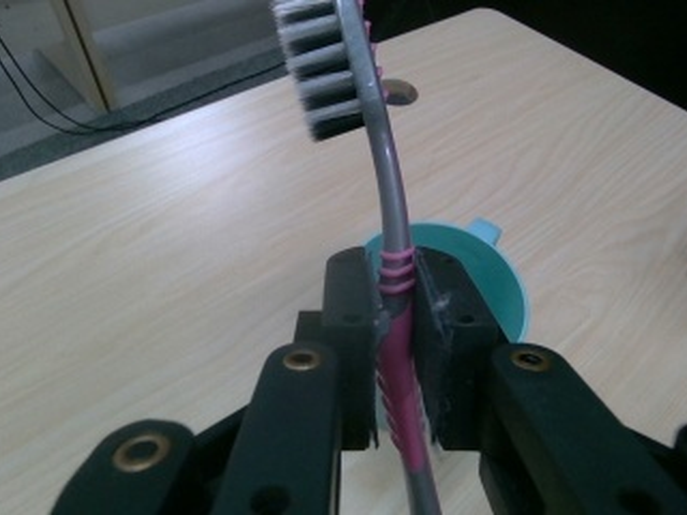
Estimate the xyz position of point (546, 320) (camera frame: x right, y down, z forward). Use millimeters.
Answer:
(144, 45, 330)

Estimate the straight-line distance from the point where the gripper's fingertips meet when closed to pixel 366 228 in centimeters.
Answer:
25.8

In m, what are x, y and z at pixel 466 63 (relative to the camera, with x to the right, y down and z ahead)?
(0.142, -0.223, 0.533)

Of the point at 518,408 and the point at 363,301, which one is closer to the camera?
the point at 518,408

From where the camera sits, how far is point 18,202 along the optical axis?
1.185ft

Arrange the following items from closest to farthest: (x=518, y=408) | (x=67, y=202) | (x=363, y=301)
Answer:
(x=518, y=408), (x=363, y=301), (x=67, y=202)

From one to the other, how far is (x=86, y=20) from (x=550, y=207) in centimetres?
139.0

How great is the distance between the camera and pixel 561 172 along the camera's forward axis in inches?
16.87

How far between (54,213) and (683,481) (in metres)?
0.405

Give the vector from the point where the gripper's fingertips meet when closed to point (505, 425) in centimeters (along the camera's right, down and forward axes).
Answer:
(1.3, 1.7, -4.7)

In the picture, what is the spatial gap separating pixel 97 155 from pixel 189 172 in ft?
0.273

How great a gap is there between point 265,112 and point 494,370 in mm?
424

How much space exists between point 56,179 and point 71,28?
1.165 m

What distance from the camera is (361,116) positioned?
85 mm

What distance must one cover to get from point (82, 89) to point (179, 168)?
1.338 meters

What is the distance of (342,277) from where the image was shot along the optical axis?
0.093m

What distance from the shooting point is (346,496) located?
25.2 centimetres

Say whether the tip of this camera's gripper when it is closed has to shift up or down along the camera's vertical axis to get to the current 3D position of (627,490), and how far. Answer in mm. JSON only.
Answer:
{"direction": "down", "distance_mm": 17}

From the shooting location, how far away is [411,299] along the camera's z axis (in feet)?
0.312

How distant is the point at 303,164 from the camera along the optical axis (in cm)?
41.1

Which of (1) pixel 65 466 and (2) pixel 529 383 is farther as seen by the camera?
(1) pixel 65 466

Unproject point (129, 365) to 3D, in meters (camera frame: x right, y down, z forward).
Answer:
(-0.132, 0.067, 0.288)

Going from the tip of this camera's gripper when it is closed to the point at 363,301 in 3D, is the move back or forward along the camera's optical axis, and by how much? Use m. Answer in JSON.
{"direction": "back", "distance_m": 0.029}

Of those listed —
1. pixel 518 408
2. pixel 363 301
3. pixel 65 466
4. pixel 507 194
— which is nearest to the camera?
pixel 518 408

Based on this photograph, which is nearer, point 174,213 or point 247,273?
point 247,273

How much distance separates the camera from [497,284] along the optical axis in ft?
0.785

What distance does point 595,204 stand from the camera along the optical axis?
405 mm
